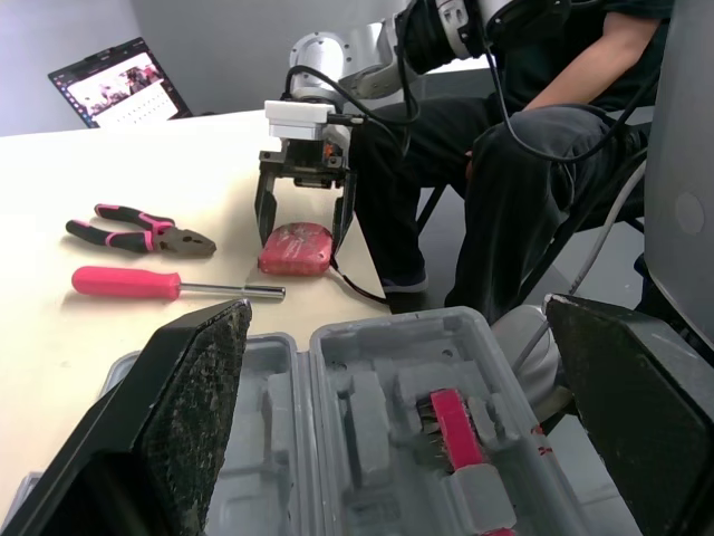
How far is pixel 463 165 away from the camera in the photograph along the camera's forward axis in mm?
1010

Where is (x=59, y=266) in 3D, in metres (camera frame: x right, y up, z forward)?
(-0.263, 0.000, 0.383)

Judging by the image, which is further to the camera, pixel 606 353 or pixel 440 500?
pixel 440 500

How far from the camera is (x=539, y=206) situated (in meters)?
0.73

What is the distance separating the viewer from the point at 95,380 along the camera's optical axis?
0.944 feet

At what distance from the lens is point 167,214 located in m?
0.44

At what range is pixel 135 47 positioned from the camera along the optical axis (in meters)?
0.98

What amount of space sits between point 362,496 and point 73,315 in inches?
10.37

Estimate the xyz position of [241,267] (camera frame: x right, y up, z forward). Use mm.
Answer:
(-99, 0, 371)

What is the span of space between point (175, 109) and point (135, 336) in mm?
905

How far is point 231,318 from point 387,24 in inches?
14.29

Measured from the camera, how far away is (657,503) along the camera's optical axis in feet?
0.22

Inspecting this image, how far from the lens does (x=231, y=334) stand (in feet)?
0.30

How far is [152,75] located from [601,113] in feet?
3.17

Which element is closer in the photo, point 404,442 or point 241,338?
point 241,338

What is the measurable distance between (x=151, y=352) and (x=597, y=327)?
79mm

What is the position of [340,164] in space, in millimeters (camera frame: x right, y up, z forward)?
(-15, 83, 358)

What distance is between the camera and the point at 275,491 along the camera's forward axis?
0.22 metres

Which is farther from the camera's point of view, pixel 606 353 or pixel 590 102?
pixel 590 102

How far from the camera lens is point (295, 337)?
30.9cm

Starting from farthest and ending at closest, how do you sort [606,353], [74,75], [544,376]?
[74,75]
[544,376]
[606,353]

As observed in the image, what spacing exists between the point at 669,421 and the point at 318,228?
0.33 metres

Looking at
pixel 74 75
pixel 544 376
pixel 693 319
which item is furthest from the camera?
pixel 74 75
